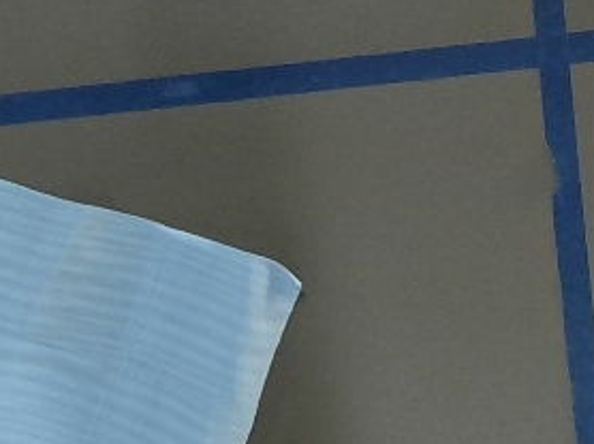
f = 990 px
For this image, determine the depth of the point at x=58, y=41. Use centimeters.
32.8 centimeters.
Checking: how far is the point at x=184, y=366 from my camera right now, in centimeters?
32.8 centimeters or so.
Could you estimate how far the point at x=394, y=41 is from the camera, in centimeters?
Estimated at 31.5 centimeters.
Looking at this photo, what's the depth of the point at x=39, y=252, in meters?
0.333 meters from the camera.
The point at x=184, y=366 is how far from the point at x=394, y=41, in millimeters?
Close to 125 millimeters.
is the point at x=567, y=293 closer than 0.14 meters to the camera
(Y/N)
N
